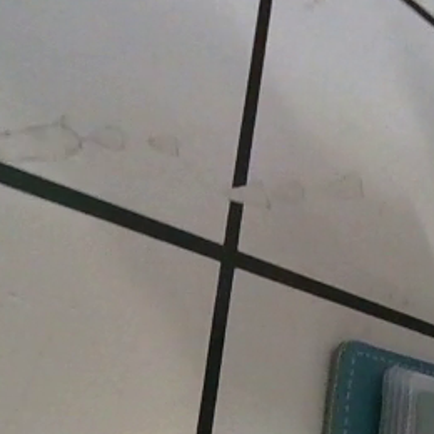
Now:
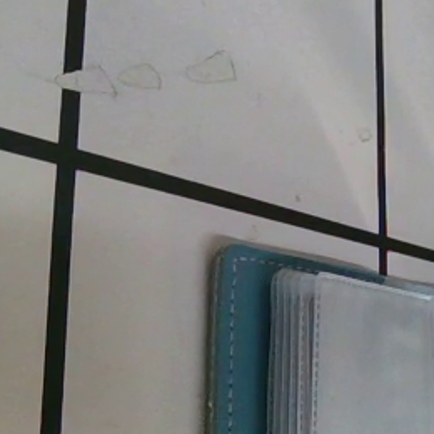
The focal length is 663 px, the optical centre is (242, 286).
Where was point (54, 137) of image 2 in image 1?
[220, 240]
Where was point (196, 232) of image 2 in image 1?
[322, 327]
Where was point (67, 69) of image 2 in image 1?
[235, 184]
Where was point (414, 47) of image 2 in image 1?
out of view
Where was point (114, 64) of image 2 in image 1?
[270, 181]
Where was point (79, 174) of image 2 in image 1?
[236, 271]
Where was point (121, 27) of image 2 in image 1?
[277, 152]
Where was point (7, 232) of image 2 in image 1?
[180, 316]
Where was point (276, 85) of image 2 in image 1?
[394, 204]
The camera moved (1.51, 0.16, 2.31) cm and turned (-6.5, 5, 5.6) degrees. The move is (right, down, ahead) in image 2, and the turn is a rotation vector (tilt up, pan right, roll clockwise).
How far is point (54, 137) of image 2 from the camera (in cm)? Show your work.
Match in image 1: (220, 240)
Lens distortion: small
Without the rotation = (220, 240) rotated by (6.5, -5, -5.6) degrees = (153, 168)
Disparity in x = 153 - 54 = 99 px
Pixels from centre = 153 - 242 = -89 px
Depth = (focal length * move right - pixels from centre * move ahead) / disparity = (663 * 1.51 - (-89) * 2.31) / 99 = (1001.13 - (-205.59)) / 99 = 1206.72 / 99 = 12.2 cm
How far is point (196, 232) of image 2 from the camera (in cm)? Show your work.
Match in image 1: (322, 327)
Lens distortion: small
Without the rotation = (322, 327) rotated by (6.5, -5, -5.6) degrees = (264, 247)
Disparity in x = 264 - 196 = 68 px
Pixels from centre = 264 - 242 = 22 px
Depth = (focal length * move right - pixels from centre * move ahead) / disparity = (663 * 1.51 - 22 * 2.31) / 68 = (1001.13 - 50.82) / 68 = 950.31 / 68 = 14.0 cm
